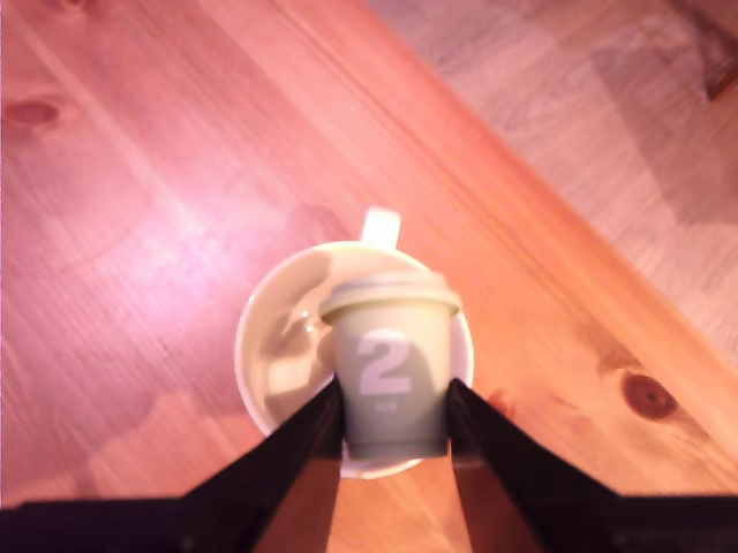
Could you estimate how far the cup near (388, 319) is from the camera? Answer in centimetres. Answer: The depth is 11.6 centimetres.
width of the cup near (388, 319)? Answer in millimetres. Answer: Just about 27 millimetres.
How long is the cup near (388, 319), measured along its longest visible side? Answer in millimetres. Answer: 41 millimetres.
